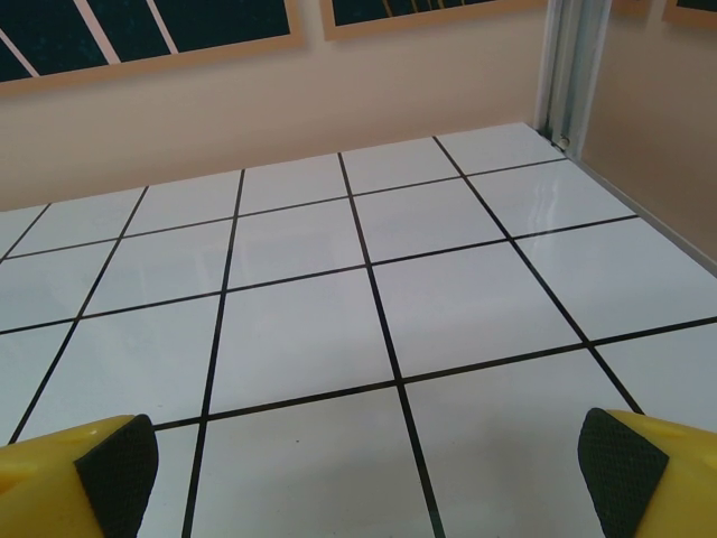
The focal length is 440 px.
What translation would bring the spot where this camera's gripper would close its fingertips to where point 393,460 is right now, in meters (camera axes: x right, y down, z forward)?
(0.014, 0.047, 0.100)

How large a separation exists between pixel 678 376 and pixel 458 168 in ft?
0.815

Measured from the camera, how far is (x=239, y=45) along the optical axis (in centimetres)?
41.1

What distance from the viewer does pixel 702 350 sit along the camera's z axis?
0.714 feet

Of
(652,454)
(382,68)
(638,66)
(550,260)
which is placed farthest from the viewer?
(382,68)

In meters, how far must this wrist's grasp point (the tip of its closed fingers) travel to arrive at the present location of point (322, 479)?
0.112

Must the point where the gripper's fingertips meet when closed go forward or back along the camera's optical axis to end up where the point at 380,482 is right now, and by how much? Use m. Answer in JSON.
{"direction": "forward", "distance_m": 0.092}

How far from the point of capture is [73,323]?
0.962 feet

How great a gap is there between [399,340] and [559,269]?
0.115 m

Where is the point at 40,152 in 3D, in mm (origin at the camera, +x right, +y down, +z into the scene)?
(-319, -121, 440)

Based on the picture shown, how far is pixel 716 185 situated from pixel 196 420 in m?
0.379

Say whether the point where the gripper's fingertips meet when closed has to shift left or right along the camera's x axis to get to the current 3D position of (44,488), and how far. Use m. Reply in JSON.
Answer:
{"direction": "left", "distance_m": 0.048}

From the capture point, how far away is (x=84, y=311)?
0.302 metres

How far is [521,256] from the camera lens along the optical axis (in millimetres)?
293

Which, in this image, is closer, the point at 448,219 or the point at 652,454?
the point at 652,454

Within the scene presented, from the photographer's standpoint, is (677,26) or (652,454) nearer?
(652,454)

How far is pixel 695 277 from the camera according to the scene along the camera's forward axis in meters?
0.258

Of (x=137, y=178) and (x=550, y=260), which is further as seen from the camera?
(x=137, y=178)

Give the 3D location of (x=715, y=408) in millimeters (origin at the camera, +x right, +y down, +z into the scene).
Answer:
(157, 59, 193)

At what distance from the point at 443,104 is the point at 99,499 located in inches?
18.49

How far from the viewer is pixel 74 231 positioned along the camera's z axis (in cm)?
39.6

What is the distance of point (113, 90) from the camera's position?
1.369ft

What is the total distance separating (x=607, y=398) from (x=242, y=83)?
0.404 meters

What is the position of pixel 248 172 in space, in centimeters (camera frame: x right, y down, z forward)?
(-11.1, -10.3, 44.8)

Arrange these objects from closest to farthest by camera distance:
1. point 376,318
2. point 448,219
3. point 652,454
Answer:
1. point 652,454
2. point 376,318
3. point 448,219

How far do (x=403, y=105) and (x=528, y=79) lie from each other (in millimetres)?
137

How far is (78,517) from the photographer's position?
70 millimetres
